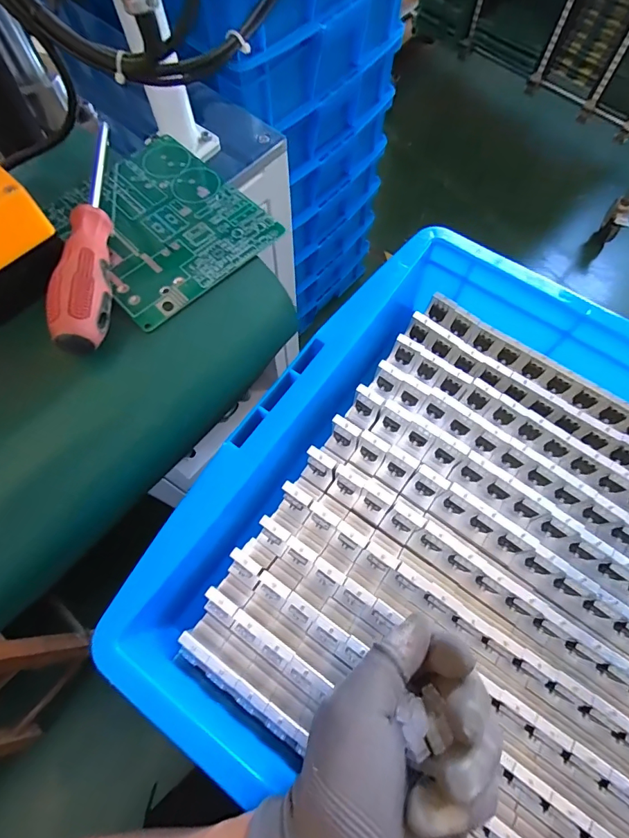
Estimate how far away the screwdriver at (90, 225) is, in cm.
28.3
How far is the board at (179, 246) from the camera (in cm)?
31.1
